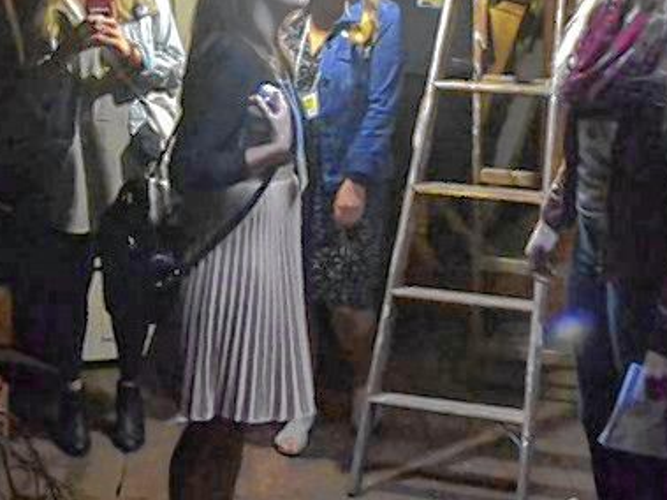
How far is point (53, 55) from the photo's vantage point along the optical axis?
4.92m

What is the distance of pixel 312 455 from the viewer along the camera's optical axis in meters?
4.99

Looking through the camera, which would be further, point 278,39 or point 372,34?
point 372,34

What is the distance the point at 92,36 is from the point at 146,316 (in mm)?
882

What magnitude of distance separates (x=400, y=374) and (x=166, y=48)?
59.3 inches

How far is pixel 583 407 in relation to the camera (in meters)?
3.52

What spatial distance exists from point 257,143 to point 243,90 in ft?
0.43

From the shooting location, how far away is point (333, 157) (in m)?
5.12

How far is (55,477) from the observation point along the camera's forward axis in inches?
188

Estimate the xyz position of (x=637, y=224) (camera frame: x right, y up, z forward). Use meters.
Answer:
(0.64, 0.05, 3.30)

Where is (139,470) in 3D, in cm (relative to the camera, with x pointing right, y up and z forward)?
(-58, -66, 486)

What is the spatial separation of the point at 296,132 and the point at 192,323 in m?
0.50

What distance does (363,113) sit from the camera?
507cm

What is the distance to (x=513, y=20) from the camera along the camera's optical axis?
550 centimetres

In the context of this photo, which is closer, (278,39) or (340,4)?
(278,39)

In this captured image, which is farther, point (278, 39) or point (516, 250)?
point (516, 250)

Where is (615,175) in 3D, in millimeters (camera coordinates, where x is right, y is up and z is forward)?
(606, 160, 3346)

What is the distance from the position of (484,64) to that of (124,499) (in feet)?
6.46

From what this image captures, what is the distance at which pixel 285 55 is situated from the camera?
12.9 ft

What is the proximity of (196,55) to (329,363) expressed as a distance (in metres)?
1.97

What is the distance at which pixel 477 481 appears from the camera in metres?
4.76
